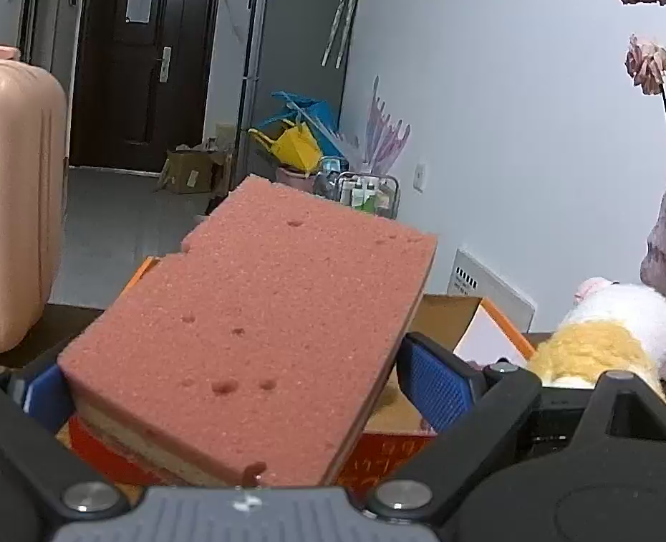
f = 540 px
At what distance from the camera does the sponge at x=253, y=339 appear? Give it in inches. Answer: About 4.8 inches.
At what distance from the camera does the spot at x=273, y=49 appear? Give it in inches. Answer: About 106.9 inches.
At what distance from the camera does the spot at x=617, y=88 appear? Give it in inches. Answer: About 36.3 inches.
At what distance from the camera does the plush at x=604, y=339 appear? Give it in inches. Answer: About 7.6 inches.
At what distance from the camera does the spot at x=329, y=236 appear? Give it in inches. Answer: About 6.2 inches.
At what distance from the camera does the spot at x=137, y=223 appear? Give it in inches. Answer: About 122.6 inches.
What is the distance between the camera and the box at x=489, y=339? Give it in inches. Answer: It's 19.0 inches away.
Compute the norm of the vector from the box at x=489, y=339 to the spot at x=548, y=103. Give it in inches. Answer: It's about 34.8 inches.
